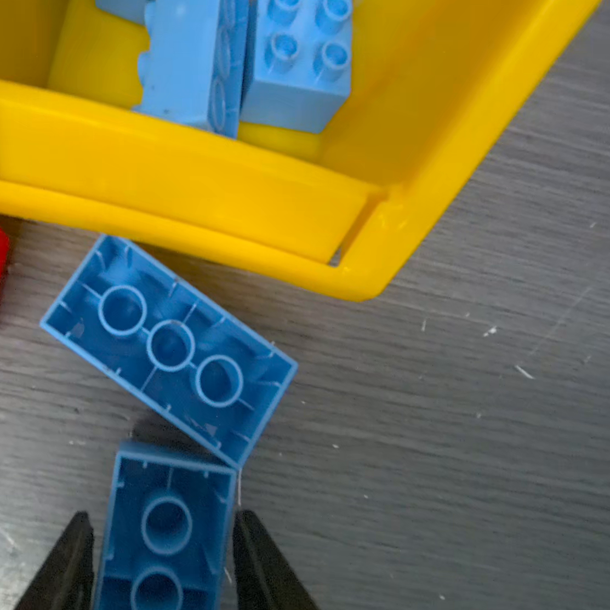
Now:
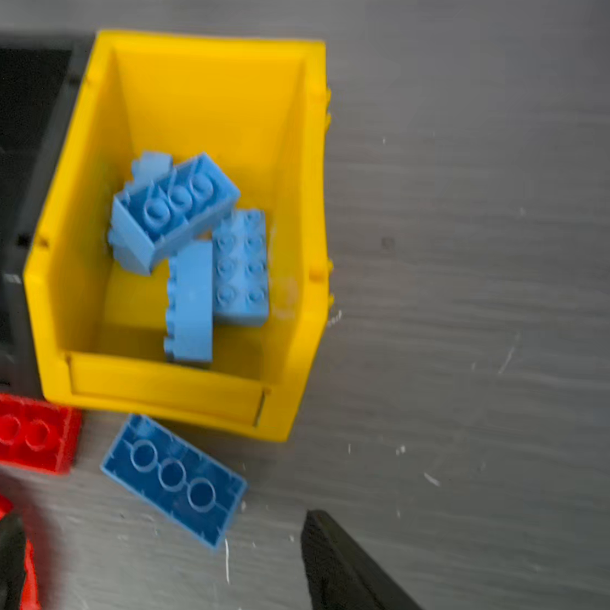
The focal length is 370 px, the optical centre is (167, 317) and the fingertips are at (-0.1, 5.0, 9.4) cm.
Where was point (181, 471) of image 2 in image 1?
[186, 340]
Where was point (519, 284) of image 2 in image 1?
out of view
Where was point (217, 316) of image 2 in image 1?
[259, 86]
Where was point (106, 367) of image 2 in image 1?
[58, 115]
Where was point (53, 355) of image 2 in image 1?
out of view
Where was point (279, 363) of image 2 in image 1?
[417, 145]
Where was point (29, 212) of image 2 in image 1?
out of view
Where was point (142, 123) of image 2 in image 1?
out of view
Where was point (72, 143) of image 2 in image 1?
out of view
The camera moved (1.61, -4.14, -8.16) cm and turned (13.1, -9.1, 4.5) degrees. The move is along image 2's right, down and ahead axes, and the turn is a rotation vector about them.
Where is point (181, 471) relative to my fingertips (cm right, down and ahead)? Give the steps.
Same point in image 1: (186, 340)
Lens distortion: small
Without the rotation = (186, 340) rotated by (-13.1, 9.1, -4.5) degrees = (254, 425)
Parallax in x = 254 - 181 = 73 px
Pixels from centre = 254 - 167 = 87 px
Depth = (focal length * move right - pixels from centre * move ahead) / parallax = (370 * 1.61 - 87 * (-8.16)) / 73 = (595.7 - (-709.92)) / 73 = 1305.62 / 73 = 17.9 cm
Right of the camera: about 0.7 cm
Down from the camera: about 6.9 cm
From the fingertips = (right, down, depth) - fingertips = (0.7, 6.9, 17.9) - (-0.1, 5.0, 9.4) = (0.8, 1.9, 8.5) cm
Between the fingers? no
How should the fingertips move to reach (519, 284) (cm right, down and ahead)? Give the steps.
Same point in image 1: out of view, so can't triangulate
Estimated depth: about 21.7 cm
Right of the camera = (x - centre x) * depth / focal length = (519 - 167) * 21.7 / 370 = 20.6 cm
Down from the camera = (y - centre y) * depth / focal length = (284 - 317) * 21.7 / 370 = -1.9 cm
From the fingertips = (right, down, depth) - fingertips = (20.6, -1.9, 21.7) - (-0.1, 5.0, 9.4) = (20.7, -6.9, 12.3) cm
Between the fingers? no
